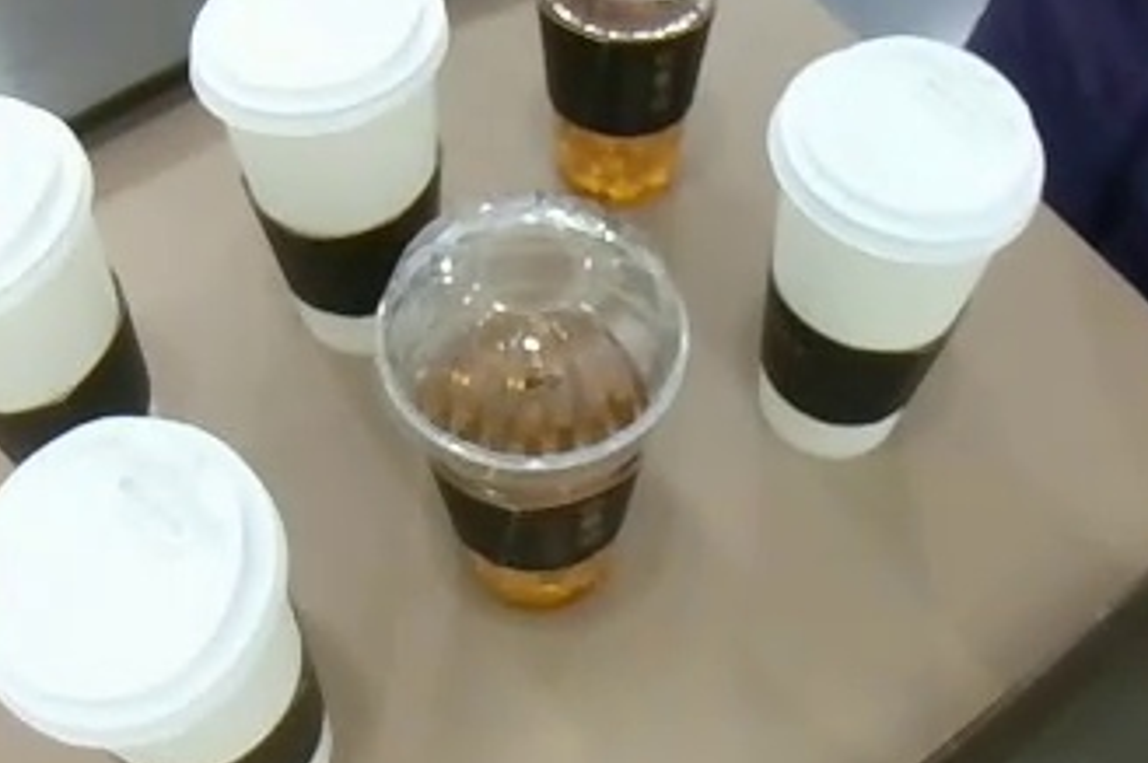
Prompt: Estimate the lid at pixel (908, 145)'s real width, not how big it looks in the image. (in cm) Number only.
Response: 8.7

